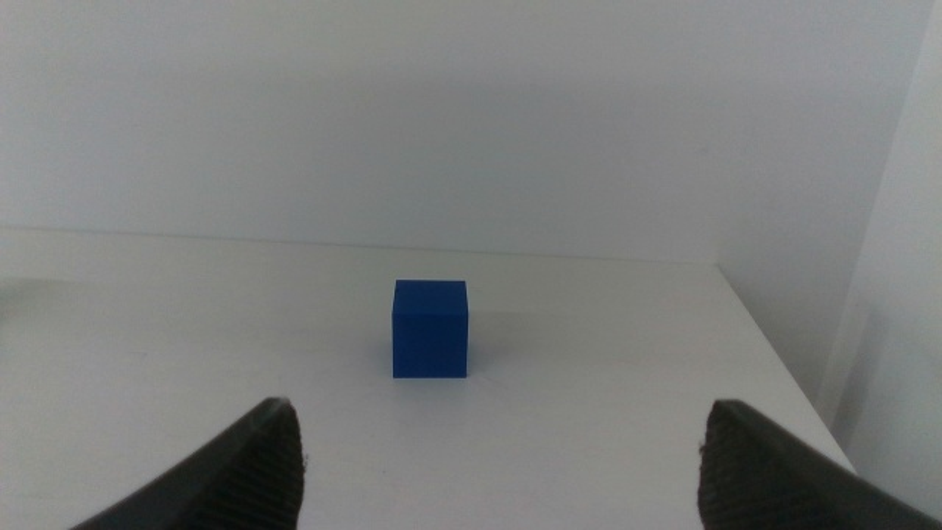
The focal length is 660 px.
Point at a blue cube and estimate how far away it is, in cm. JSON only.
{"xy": [429, 330], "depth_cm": 43.5}
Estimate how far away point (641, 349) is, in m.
0.504
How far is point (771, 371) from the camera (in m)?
0.482
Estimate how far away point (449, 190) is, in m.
0.645
